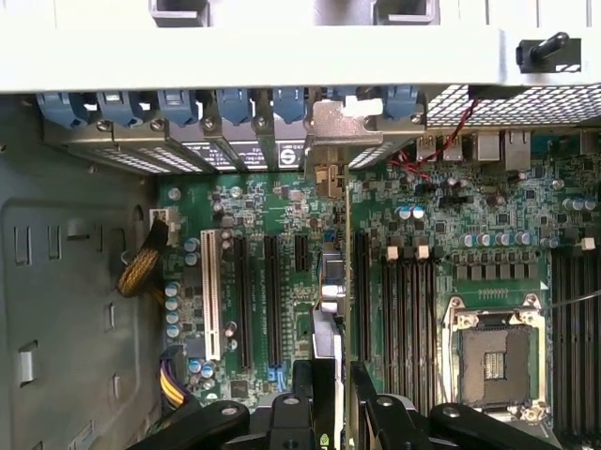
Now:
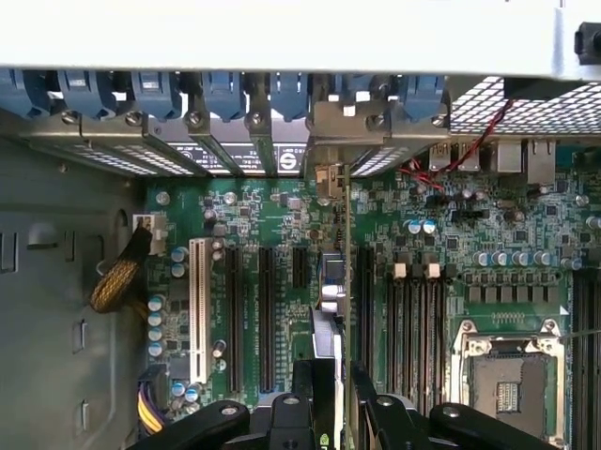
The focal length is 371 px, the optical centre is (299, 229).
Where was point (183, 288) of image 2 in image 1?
[196, 275]
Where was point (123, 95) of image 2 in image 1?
[147, 105]
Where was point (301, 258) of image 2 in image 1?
[303, 244]
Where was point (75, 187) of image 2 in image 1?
[101, 186]
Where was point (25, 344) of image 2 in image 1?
[69, 321]
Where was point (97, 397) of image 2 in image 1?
[124, 373]
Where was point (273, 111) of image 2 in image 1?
[276, 115]
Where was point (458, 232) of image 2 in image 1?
[445, 216]
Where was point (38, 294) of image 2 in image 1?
[77, 279]
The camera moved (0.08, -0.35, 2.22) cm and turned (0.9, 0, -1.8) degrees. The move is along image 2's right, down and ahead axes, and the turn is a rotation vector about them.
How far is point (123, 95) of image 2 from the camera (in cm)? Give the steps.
In image 1: (147, 105)
Lens distortion: small
Without the rotation = (147, 105) rotated by (-0.9, 0, 1.8) degrees = (152, 107)
Disparity in x = 152 − 123 = 29 px
Pixels from centre = 152 − 299 = -147 px
Depth = (focal length × move right − pixels from centre × move ahead) / disparity = (371 × 0.08 − (-147) × 2.22) / 29 = (29.68 − (-326.34)) / 29 = 356.02 / 29 = 12.3 cm
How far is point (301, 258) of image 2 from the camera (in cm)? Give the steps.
In image 1: (303, 244)
Lens distortion: small
Without the rotation = (303, 244) rotated by (-0.9, 0, 1.8) degrees = (302, 250)
Disparity in y = 250 − 258 = -8 px, too small to triangulate
Estimated depth ≈ 23.0 cm
